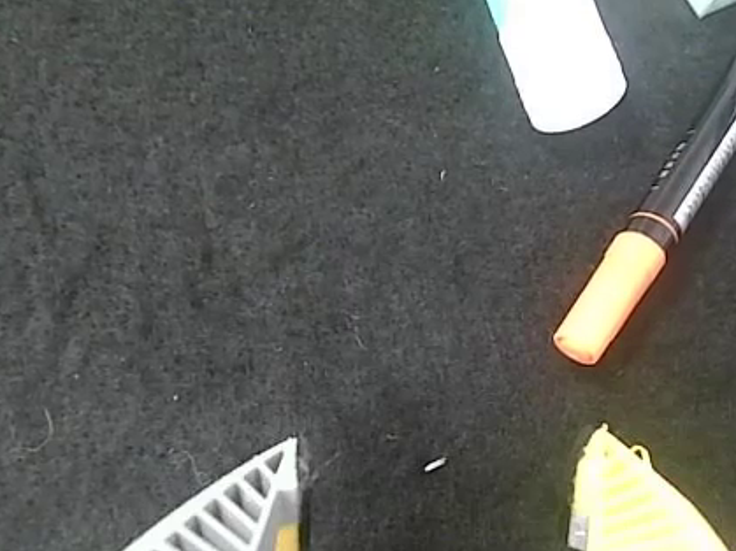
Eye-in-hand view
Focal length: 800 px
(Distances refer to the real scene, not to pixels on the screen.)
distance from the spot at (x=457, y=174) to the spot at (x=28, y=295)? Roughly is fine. My estimate is 9 centimetres.
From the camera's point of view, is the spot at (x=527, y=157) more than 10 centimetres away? Yes
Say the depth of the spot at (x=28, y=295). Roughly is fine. The camera is 17 centimetres from the spot at (x=28, y=295).
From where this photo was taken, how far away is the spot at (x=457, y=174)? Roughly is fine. The camera is 18 centimetres from the spot at (x=457, y=174).
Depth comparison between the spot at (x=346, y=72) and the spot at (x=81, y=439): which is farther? The spot at (x=346, y=72) is further.
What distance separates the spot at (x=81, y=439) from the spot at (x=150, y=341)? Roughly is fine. Roughly 2 centimetres.
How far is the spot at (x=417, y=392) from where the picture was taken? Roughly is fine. Roughly 16 centimetres from the viewpoint.
